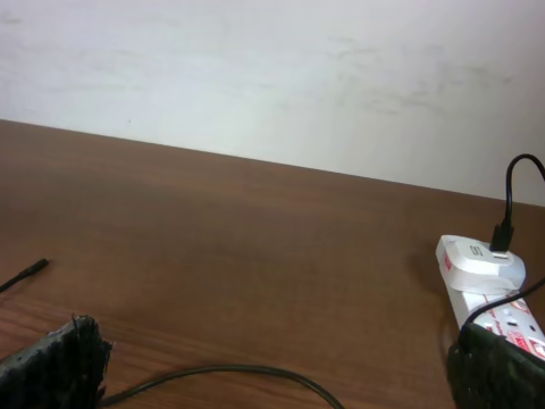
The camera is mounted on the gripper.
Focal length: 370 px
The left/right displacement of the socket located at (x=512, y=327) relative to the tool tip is 19.8cm to the right.
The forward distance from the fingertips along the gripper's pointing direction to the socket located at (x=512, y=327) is 17.2cm.
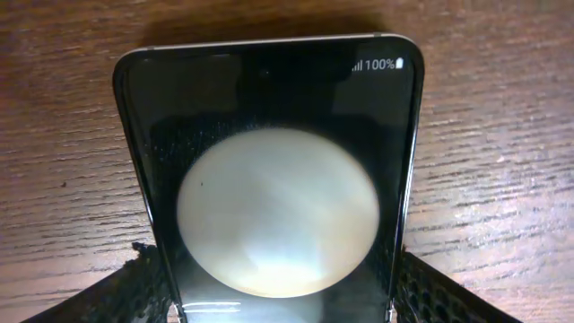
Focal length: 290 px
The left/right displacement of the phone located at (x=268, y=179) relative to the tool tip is 0.4cm to the left.
